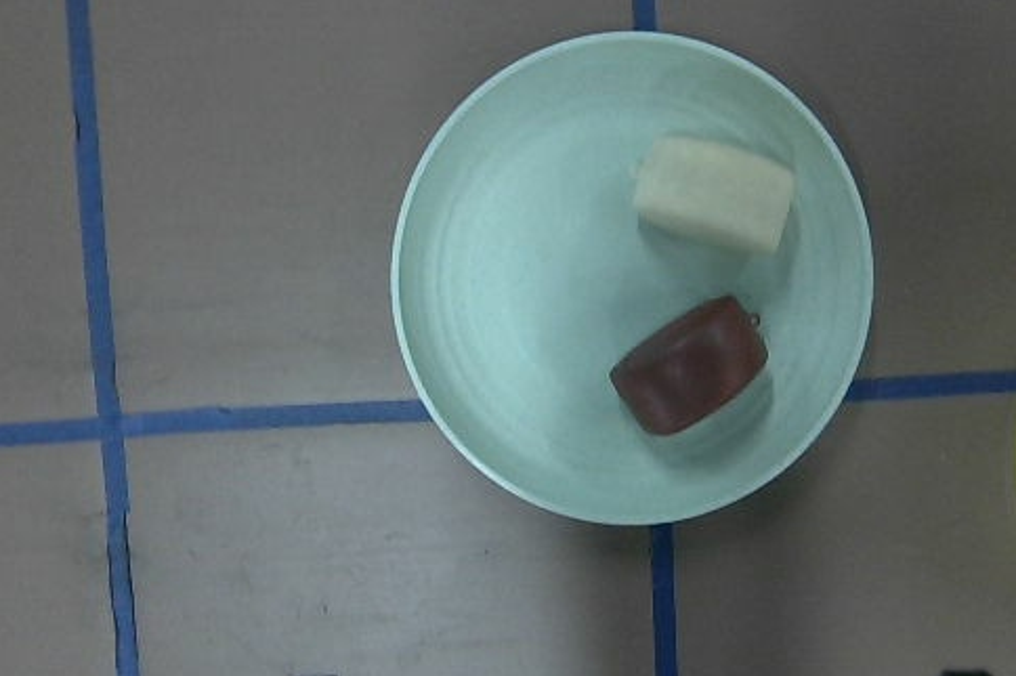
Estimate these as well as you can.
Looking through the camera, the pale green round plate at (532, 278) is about 422 mm away.
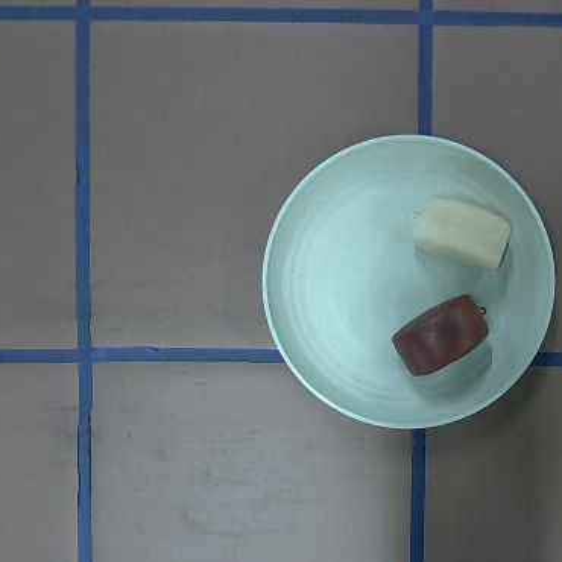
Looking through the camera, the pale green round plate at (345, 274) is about 499 mm away.
